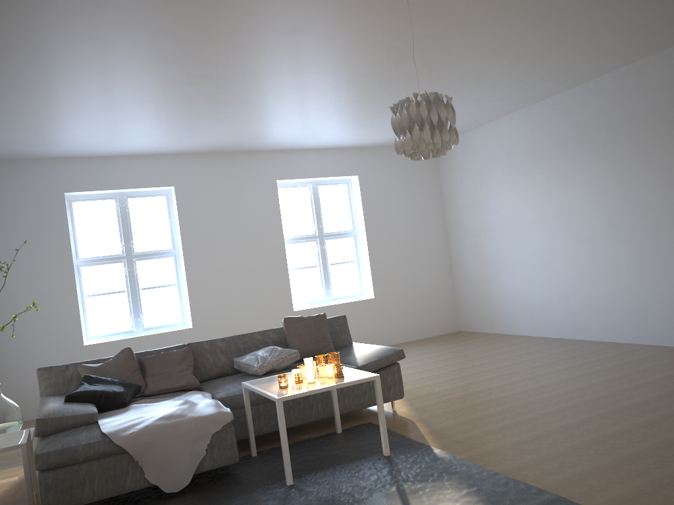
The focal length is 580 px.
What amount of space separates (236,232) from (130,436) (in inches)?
167

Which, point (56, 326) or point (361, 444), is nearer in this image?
point (361, 444)

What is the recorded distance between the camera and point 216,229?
719 centimetres

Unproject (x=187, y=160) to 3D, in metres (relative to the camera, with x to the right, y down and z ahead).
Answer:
(-1.81, -1.24, 7.09)

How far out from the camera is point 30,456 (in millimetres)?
3785

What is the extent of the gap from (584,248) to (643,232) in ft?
2.47

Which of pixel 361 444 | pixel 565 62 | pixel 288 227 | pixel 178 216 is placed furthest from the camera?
pixel 288 227

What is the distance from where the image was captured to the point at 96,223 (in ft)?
22.4

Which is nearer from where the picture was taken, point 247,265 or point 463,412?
point 463,412

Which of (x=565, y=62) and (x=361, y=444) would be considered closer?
(x=361, y=444)

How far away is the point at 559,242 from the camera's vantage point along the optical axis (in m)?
6.77

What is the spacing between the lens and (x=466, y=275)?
27.5 ft

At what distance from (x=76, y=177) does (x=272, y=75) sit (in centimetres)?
310

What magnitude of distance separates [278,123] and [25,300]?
10.9 ft

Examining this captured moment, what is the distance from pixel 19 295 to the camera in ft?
20.5

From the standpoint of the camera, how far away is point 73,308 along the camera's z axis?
254 inches

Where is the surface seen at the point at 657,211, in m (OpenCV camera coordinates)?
(3.10, -0.49, 5.64)

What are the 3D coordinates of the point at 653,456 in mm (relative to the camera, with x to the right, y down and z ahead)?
(1659, 1018, 3056)

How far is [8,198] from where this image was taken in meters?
6.25

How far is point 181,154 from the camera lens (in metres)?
7.06

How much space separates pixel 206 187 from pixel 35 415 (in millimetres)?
3174

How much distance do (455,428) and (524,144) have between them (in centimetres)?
429

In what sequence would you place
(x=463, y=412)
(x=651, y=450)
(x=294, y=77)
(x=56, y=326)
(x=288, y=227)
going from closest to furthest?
1. (x=651, y=450)
2. (x=463, y=412)
3. (x=294, y=77)
4. (x=56, y=326)
5. (x=288, y=227)
